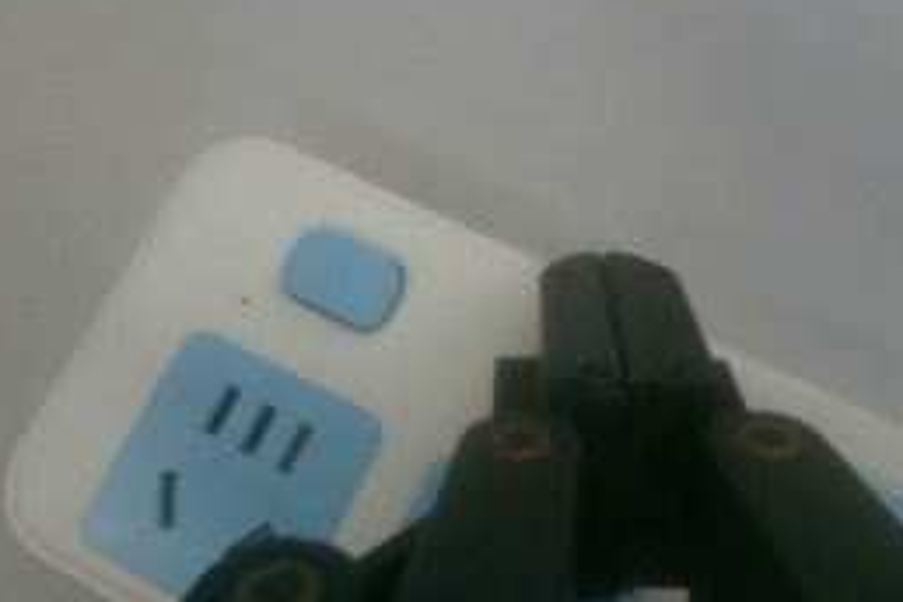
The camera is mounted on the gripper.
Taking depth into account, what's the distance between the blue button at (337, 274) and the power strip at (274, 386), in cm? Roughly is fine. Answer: around 2 centimetres
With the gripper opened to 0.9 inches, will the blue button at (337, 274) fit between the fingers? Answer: yes
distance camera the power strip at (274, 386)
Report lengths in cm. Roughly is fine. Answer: around 11 centimetres
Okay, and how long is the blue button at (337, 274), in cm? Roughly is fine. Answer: around 2 centimetres
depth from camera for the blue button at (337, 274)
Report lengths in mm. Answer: around 115 millimetres
